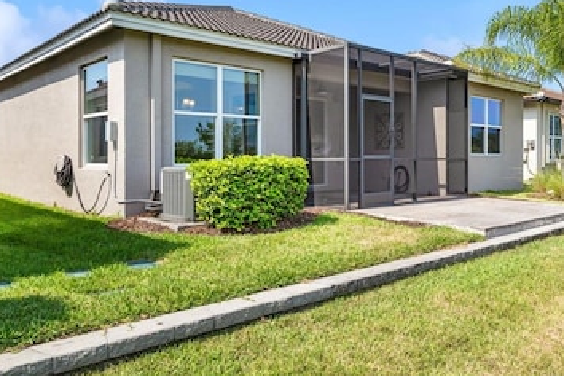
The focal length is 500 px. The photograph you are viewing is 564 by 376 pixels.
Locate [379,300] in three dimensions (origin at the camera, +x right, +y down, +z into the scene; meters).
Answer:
(0.97, 1.08, 5.00)

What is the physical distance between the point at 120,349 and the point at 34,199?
10462 millimetres

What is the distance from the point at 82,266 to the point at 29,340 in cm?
229

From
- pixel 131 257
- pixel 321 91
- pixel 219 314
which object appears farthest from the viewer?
pixel 321 91

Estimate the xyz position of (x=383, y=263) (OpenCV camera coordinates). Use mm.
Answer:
(1206, 875, 5989)

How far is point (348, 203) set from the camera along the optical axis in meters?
9.91

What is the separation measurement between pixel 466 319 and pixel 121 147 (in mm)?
6402

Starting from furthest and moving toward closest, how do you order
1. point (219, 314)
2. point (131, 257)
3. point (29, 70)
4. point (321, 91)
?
point (29, 70) > point (321, 91) > point (131, 257) > point (219, 314)

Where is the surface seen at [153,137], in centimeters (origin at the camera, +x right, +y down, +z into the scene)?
(-224, -91, 898)

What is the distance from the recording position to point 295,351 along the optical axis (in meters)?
3.81

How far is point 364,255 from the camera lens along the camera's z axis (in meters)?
6.09

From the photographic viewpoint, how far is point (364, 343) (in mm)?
3949

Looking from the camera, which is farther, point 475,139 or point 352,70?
point 475,139

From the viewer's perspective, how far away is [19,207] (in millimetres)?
11657

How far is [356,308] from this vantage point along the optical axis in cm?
478

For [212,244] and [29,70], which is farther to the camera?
[29,70]

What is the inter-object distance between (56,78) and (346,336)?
386 inches

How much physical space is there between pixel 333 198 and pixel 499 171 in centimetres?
757

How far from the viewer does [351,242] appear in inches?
265

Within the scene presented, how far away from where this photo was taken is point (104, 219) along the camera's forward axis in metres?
9.23

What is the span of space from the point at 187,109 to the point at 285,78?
2.43 m

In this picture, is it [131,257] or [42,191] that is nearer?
[131,257]

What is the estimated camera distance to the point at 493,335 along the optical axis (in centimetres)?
405
